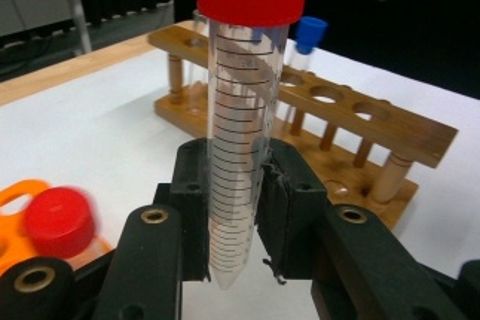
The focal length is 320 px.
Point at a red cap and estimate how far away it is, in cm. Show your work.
Location: (58, 222)
Edges: (49, 189), (67, 256)
Span in pixels = √((67 - 49)² + (256 - 189)²) = 69 px
Real span ≈ 2.1 cm
Distance = focal length × real span / span in pixels = 320 × 2.1 / 69 = 9.7 cm
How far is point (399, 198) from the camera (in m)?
0.240
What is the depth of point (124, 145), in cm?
30.5
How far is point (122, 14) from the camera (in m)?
2.262
